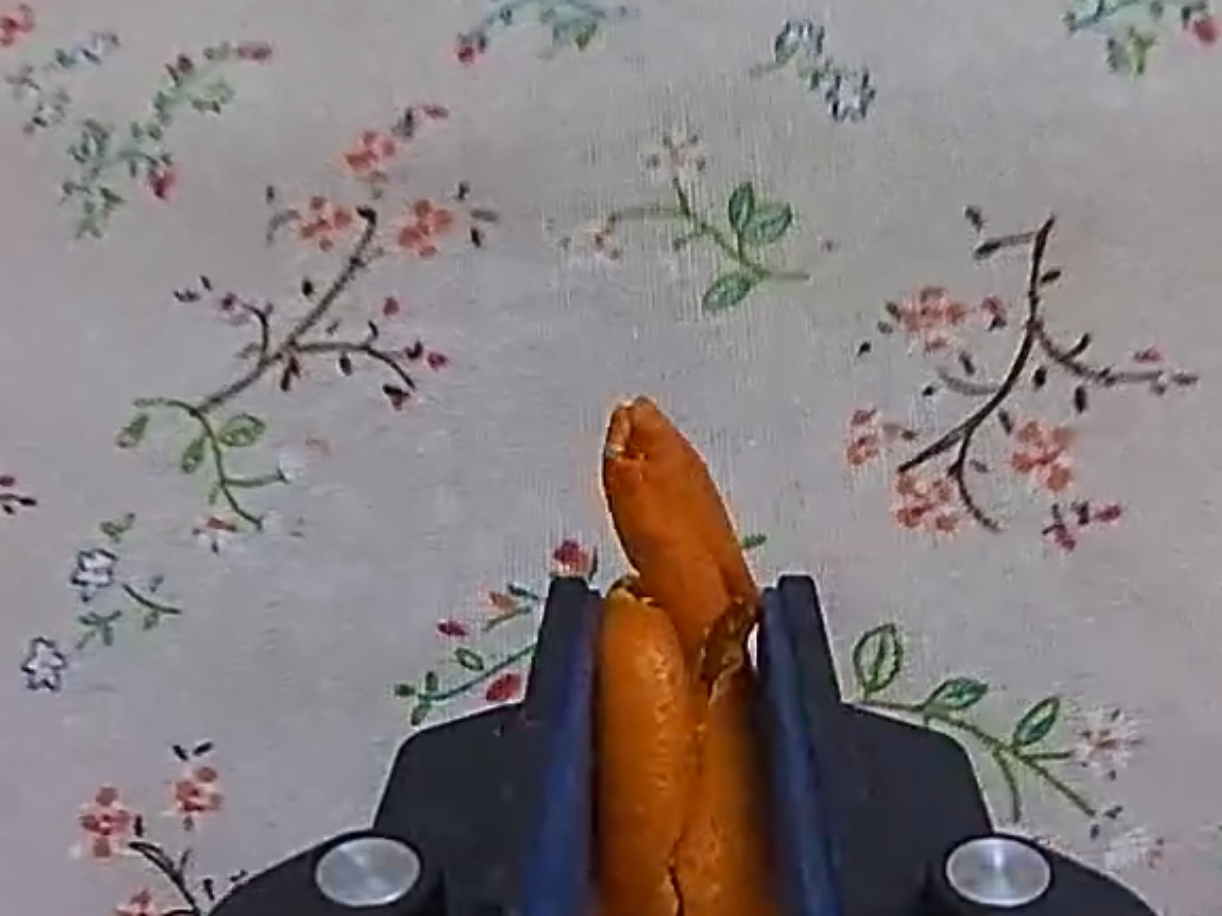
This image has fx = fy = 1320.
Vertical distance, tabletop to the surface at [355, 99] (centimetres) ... 0.0
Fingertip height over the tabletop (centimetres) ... 5.7
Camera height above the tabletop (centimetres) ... 18.6
